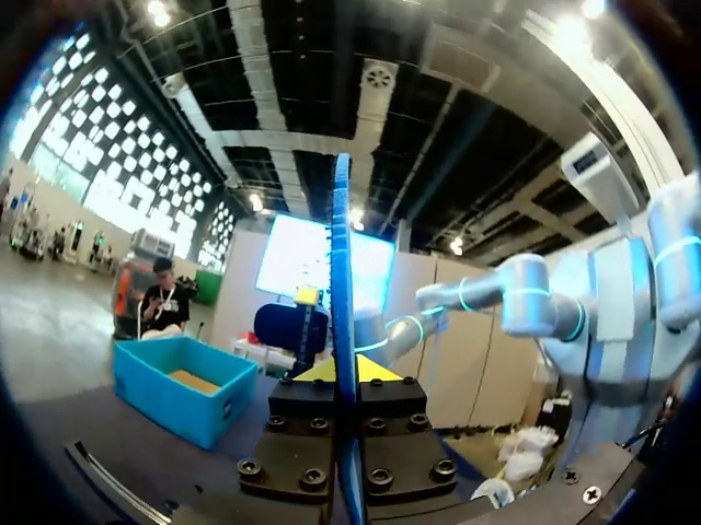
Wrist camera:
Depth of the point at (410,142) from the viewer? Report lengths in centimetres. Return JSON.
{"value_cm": 473.8}

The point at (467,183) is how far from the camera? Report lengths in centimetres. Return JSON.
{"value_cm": 508.6}

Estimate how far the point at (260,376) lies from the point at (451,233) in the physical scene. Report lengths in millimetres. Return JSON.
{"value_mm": 7378}

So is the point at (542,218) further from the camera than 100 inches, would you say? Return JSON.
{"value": true}

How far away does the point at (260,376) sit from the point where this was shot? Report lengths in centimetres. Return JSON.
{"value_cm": 90.3}

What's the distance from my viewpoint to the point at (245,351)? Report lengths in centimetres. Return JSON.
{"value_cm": 176.9}

